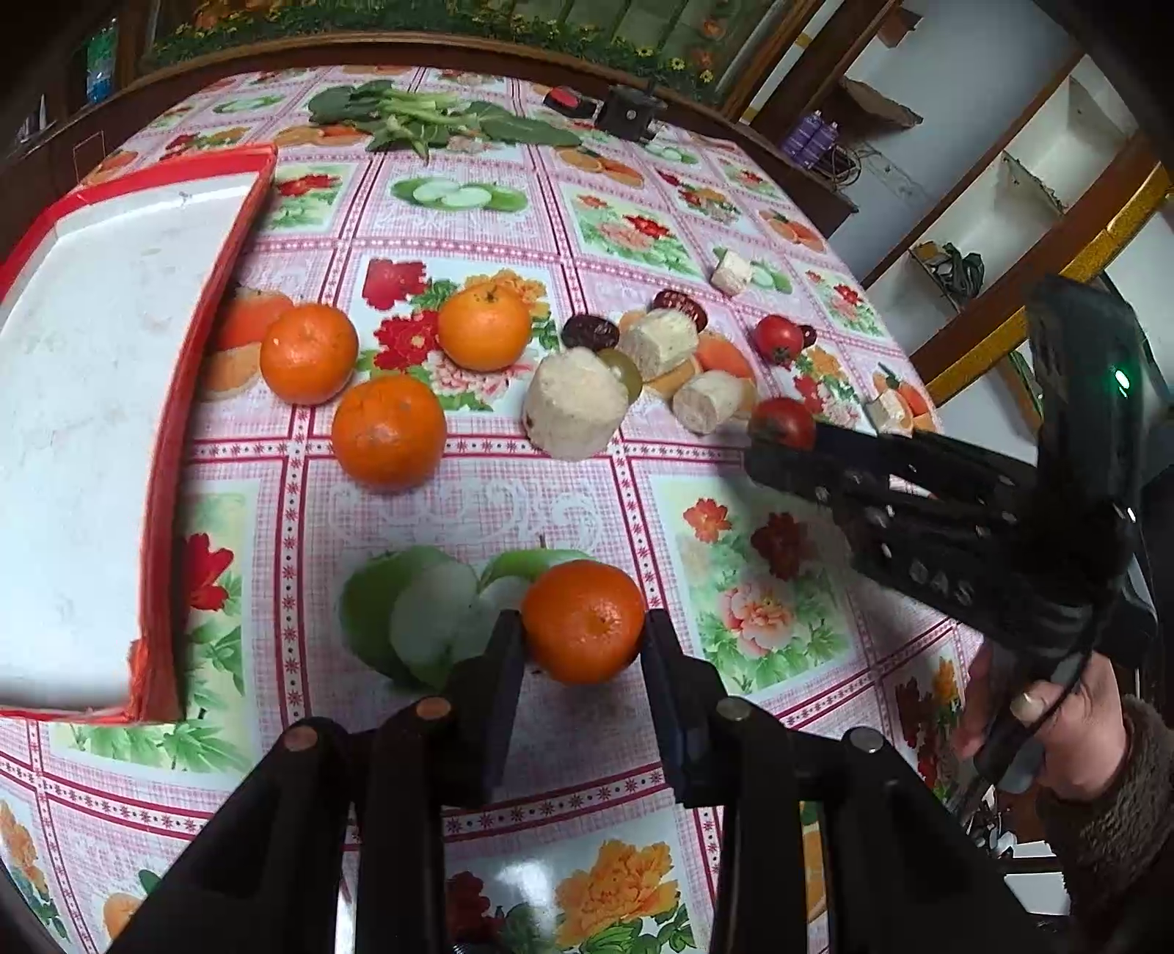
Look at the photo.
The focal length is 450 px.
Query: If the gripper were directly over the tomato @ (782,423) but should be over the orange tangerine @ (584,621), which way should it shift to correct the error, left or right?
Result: left
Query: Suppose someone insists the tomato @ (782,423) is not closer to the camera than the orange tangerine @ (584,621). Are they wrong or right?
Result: right
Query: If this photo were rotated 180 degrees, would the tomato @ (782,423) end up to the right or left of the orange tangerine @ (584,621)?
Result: left
